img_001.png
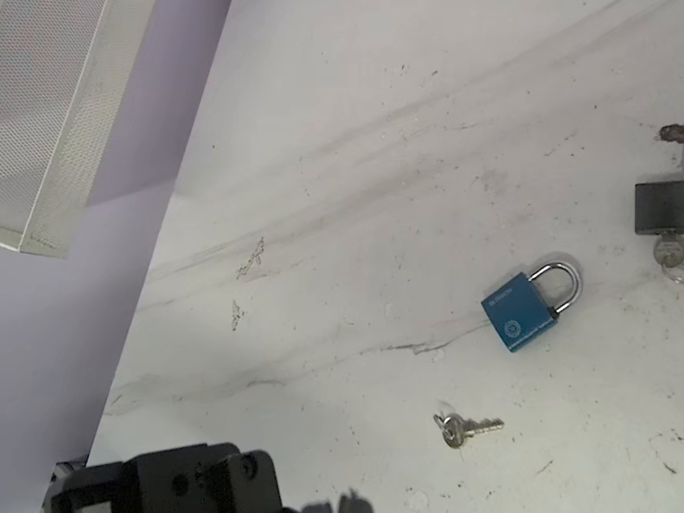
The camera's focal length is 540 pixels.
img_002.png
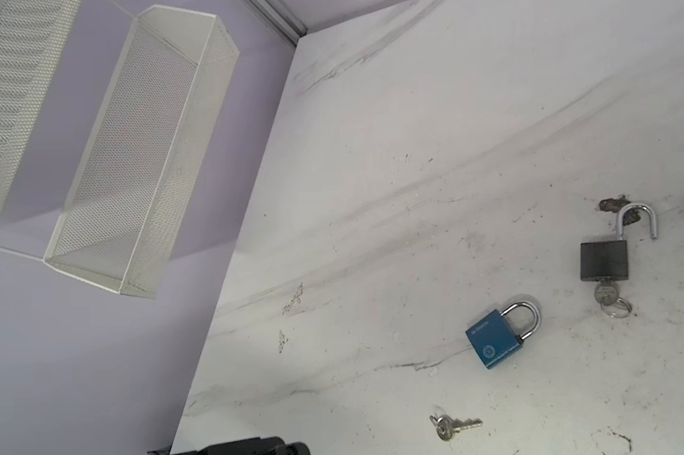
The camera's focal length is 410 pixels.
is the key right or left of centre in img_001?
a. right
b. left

a

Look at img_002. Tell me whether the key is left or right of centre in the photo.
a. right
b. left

a

